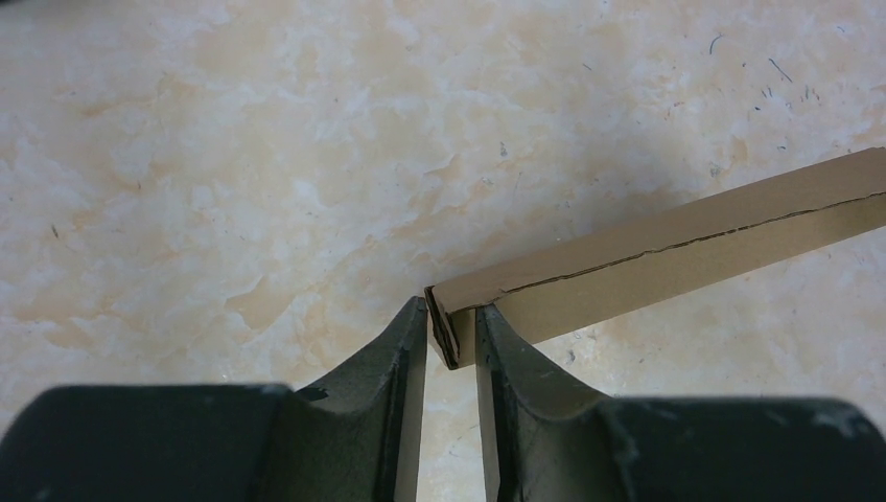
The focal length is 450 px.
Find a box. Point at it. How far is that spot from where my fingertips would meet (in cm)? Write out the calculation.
Where the fingertips would meet: pixel (450, 310), depth ≈ 14.9 cm
Box: pixel (567, 287), depth ≈ 15.3 cm
Ahead = object depth - fingertip depth = 15.3 - 14.9 = 0.4 cm
Right of the fingertips ≈ 4.0 cm
Down from the fingertips ≈ -0.7 cm
Distance = √(ahead² + right² + down²) = √(0.4² + 4.0² + (-0.7)²) = 4.1 cm
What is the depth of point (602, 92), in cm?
32.4
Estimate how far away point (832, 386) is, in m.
0.304
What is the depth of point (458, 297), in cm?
14.7
